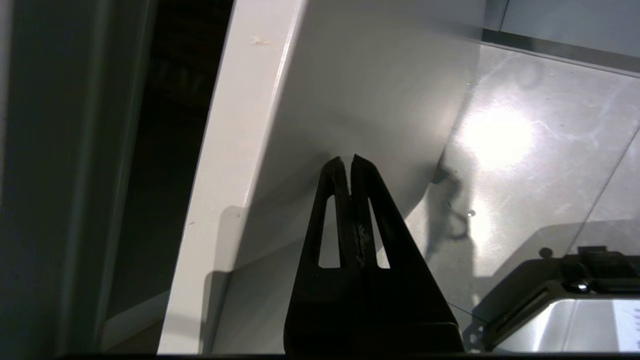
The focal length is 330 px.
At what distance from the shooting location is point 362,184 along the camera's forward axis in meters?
0.12
